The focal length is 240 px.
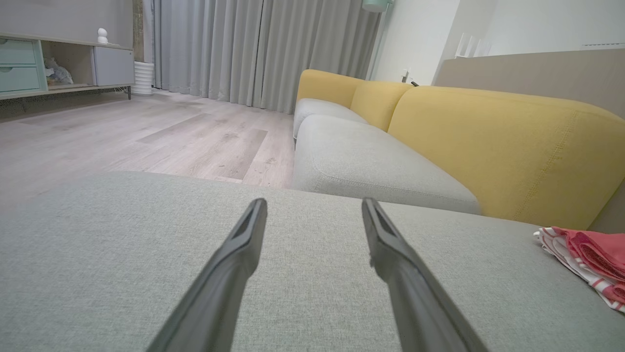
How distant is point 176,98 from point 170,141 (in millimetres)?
1796

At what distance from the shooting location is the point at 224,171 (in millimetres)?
1306

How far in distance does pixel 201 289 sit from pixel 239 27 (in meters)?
3.821

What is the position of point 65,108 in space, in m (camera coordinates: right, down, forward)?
(-1.901, -0.602, 1.741)

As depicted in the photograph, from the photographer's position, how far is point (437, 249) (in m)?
0.326

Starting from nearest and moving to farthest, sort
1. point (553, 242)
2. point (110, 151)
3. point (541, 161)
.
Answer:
point (553, 242) → point (541, 161) → point (110, 151)

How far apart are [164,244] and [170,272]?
0.042 m

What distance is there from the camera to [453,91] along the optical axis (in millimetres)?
1105

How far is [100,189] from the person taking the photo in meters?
0.329

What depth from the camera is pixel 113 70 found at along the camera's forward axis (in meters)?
2.033

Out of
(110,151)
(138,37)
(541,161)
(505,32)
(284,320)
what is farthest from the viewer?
(138,37)

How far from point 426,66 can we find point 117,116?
2.462 meters

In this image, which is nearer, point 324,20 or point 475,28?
point 475,28

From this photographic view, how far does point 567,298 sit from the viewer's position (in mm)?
281

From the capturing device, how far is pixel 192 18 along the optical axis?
301.4cm

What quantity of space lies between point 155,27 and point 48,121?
2305mm

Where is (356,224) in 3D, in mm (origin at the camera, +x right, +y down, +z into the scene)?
(64, 56, 350)

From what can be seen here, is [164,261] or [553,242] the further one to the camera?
[553,242]

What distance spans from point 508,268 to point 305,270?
0.284 m

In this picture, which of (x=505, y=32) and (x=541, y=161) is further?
(x=505, y=32)

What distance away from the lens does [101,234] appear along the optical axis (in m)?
0.243

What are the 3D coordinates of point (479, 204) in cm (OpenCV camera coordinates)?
(55.4, 5.9, 77.9)

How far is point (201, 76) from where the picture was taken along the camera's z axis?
328.8 centimetres
